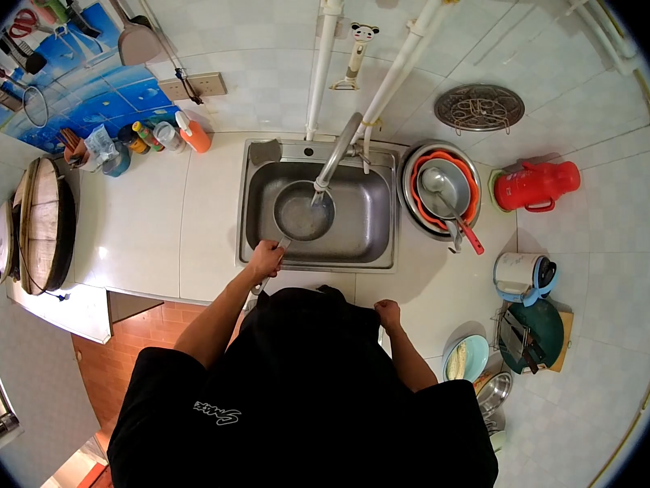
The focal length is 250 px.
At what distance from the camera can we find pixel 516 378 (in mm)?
786

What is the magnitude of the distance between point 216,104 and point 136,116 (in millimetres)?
300

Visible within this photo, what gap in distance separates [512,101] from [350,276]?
0.723m

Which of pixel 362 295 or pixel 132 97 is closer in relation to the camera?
pixel 132 97

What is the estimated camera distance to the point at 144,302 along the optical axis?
100.7 centimetres

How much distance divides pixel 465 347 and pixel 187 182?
4.042 feet

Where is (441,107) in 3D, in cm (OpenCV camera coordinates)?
(32.3, -37.2, 55.8)

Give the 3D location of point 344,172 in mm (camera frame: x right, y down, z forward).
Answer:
(71, -254, 863)

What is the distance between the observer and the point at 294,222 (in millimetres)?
730

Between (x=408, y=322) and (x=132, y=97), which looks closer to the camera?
(x=132, y=97)

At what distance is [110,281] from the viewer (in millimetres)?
705

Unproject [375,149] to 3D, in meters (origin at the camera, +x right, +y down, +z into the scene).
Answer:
(0.182, -0.334, 0.839)

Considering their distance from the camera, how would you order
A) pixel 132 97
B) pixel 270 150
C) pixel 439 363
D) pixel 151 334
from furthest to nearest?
pixel 151 334 > pixel 439 363 > pixel 270 150 > pixel 132 97

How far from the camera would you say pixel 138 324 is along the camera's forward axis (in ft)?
4.492

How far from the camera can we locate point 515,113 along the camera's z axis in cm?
46.4

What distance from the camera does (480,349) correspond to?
2.691 ft

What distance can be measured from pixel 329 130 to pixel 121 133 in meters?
0.744

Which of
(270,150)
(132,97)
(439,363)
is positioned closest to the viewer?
(132,97)

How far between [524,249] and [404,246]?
0.649 meters

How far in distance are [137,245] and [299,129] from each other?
0.720 metres

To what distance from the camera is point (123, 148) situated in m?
0.672

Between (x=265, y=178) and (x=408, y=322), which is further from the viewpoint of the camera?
(x=265, y=178)

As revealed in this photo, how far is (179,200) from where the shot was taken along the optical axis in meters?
0.753
